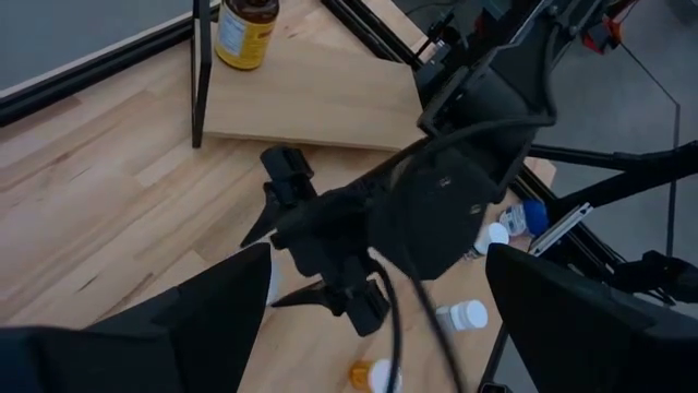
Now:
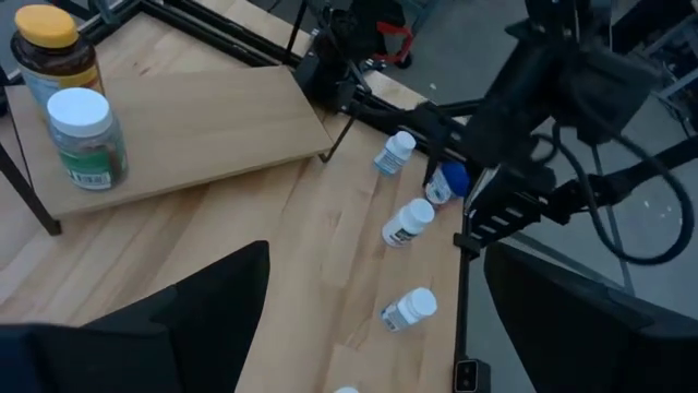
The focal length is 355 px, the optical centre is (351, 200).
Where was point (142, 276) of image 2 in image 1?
[248, 204]
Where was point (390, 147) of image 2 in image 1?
hidden
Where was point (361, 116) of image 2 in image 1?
hidden
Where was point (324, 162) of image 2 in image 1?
hidden
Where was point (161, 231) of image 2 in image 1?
hidden
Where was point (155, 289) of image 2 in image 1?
[255, 219]
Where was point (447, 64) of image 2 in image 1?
hidden
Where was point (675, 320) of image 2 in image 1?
on the gripper
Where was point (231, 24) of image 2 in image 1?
[371, 15]
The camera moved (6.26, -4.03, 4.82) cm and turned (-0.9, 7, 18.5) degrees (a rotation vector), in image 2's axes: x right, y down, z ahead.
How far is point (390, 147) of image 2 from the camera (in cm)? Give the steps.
Match in image 1: hidden, so can't triangulate
Depth by eye: about 64.9 cm
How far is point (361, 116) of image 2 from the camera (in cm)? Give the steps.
Match in image 1: hidden, so can't triangulate
Depth by eye: about 73.2 cm
